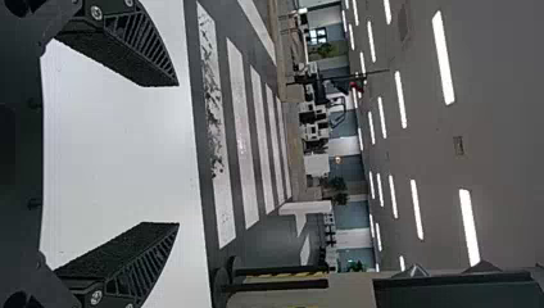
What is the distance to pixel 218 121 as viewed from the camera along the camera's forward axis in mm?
2722

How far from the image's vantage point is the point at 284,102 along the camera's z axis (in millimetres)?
6735

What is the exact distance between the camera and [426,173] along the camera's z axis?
510.3 centimetres

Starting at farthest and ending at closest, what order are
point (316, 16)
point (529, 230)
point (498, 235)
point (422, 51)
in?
point (316, 16) → point (422, 51) → point (498, 235) → point (529, 230)

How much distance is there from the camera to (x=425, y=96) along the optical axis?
469.3 cm

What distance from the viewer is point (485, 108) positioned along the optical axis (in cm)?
293.0

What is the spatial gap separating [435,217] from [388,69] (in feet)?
11.829

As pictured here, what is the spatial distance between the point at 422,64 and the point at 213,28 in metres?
3.582

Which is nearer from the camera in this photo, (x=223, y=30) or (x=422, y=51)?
(x=223, y=30)

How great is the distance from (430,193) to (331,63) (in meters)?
8.229

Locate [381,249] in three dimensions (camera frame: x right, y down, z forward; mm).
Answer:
(4270, 3931, 11257)

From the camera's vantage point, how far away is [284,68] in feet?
22.287

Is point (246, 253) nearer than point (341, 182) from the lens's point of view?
Yes

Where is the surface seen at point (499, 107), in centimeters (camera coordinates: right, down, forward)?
(218.1, -44.6, 269.7)

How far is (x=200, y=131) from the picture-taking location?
232.3 centimetres

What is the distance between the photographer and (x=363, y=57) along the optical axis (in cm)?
1019.6

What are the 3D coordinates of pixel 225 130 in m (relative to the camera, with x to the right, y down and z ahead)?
(-0.527, -0.232, 2.872)

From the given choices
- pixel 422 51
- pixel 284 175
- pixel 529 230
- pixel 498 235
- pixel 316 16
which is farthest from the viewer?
pixel 316 16

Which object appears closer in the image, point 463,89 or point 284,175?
point 463,89

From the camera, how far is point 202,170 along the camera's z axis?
2275mm

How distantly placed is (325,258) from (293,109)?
6.853 meters

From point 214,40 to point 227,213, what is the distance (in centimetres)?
177.2

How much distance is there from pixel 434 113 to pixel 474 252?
6.820ft
